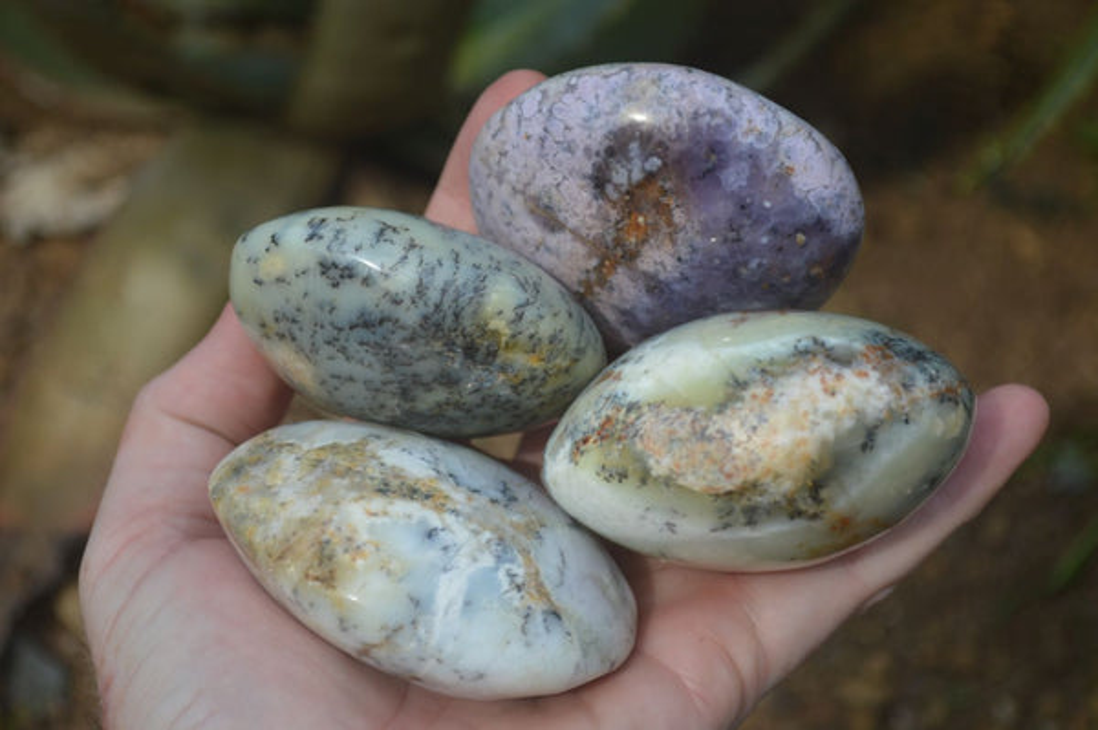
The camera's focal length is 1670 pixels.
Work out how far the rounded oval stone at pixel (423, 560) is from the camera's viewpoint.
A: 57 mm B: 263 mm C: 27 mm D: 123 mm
B

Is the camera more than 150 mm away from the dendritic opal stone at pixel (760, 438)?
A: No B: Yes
B

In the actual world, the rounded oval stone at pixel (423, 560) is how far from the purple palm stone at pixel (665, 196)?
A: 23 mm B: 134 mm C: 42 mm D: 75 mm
D

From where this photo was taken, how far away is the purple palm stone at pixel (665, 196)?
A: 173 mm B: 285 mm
B

